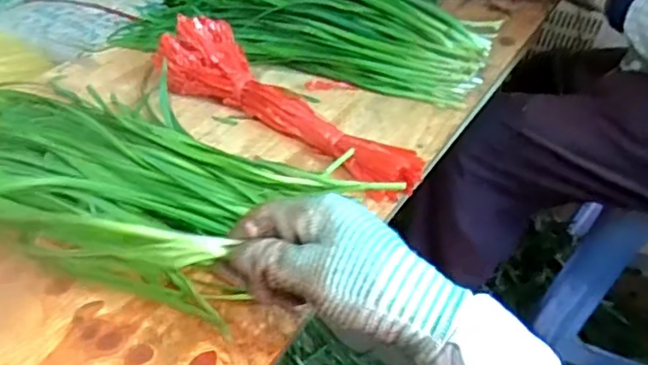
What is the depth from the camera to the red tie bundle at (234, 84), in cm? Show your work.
Opposite edges: (159, 39), (424, 164)
Real size parallel to the image plane: about 30.1 cm
Size in the image = sqrt((424 - 159)^2 + (164 - 39)^2) = 293 px
Focal length: about 580 px
Distance = focal length * real size / size in the image = 580 * 30.1 / 293 = 59.6 cm
